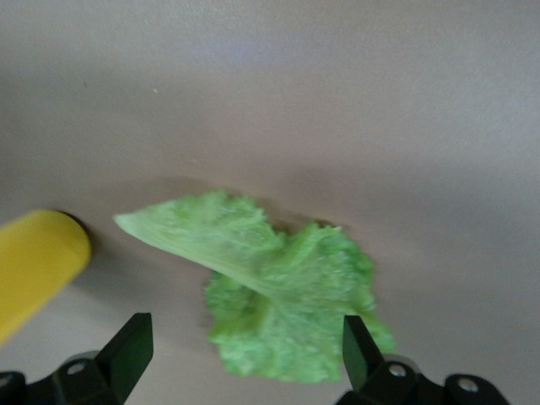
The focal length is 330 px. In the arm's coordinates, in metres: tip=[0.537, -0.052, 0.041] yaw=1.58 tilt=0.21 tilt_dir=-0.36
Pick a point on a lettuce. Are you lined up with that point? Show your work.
Lettuce: at (280, 293)
Where the gripper would land: (256, 290)
Offset right in the image ≈ 0.015 m
Offset up in the image ≈ 0.004 m
Image right, in the arm's axes = (cos(yaw), sin(yaw)) = (cos(1.58), sin(1.58)) = (-0.009, 1.000)
Image up, in the arm's axes = (-sin(yaw), cos(yaw)) = (-1.000, -0.009)
Move = offset right × image right + offset up × image up = 0.015 × (-0.009, 1.000) + 0.004 × (-1.000, -0.009) = (-0.004, 0.015) m
Goal = tip + move = (0.537, -0.052) + (-0.004, 0.015) = (0.533, -0.037) m
Distance to move = √((-0.004)² + 0.015²) = 0.016 m
Lined up (within 0.02 m)? 0.016 < 0.02, so yes
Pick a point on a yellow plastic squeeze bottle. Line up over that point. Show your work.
Yellow plastic squeeze bottle: at (45, 249)
Where the gripper would land: (256, 290)
Offset right in the image ≈ -0.112 m
Offset up in the image ≈ 0.031 m
Image right, in the arm's axes = (cos(yaw), sin(yaw)) = (cos(1.58), sin(1.58)) = (-0.009, 1.000)
Image up, in the arm's axes = (-sin(yaw), cos(yaw)) = (-1.000, -0.009)
Move = offset right × image right + offset up × image up = -0.112 × (-0.009, 1.000) + 0.031 × (-1.000, -0.009) = (-0.030, -0.112) m
Goal = tip + move = (0.537, -0.052) + (-0.030, -0.112) = (0.507, -0.164) m
Distance to move = √((-0.030)² + (-0.112)²) = 0.116 m
Lined up before moving (within 0.02 m)? 0.116 ≥ 0.02, so no
